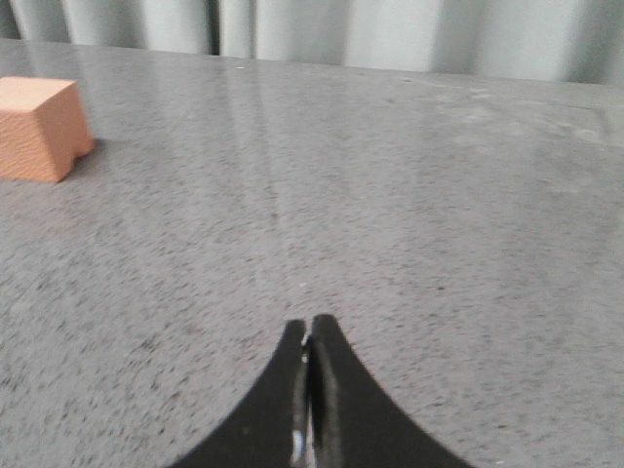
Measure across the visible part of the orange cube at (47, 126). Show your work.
Physical span ≈ 8.1 cm
Opposite edges: (47, 78), (47, 181)
Span in pixels = 181 - 78 = 103 px
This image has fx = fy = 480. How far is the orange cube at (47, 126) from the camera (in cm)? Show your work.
Depth = focal length · physical span / span in pixels = 480 · 8.1 / 103 = 37.7 cm
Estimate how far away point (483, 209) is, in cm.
36.2
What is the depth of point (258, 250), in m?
0.311
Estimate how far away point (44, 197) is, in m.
0.351
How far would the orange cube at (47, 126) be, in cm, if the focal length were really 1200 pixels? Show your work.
Depth = focal length · physical span / span in pixels = 1200 · 8.1 / 103 = 94.4 cm
